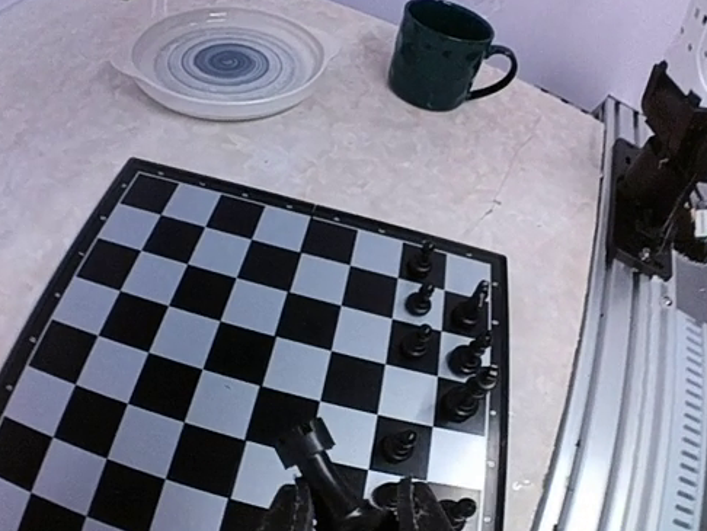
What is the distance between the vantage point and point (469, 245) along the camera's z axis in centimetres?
38.2

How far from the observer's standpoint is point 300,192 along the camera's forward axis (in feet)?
1.245

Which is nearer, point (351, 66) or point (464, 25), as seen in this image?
point (464, 25)

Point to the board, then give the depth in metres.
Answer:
(214,322), 0.281 metres

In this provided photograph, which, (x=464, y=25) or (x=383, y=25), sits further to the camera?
(x=383, y=25)

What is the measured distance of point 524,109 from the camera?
0.529m

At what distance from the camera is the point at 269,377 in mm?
268

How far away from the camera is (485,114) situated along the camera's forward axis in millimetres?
502

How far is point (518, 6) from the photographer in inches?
22.77

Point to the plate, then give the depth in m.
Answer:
(156, 63), 0.429 m

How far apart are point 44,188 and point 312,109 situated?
0.782 ft

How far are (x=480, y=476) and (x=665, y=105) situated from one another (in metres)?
0.329

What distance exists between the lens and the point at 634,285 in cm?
39.9

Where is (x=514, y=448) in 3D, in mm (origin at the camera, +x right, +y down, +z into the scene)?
(97, 111, 288)

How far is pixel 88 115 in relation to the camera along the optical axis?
386mm

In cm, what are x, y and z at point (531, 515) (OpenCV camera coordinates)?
(10.3, 14.6, 26.3)

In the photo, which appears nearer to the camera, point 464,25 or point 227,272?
point 227,272

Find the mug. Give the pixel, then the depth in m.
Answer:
(440, 45), 0.420 m

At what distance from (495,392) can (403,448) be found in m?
0.074

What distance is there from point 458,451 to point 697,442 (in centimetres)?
20.6
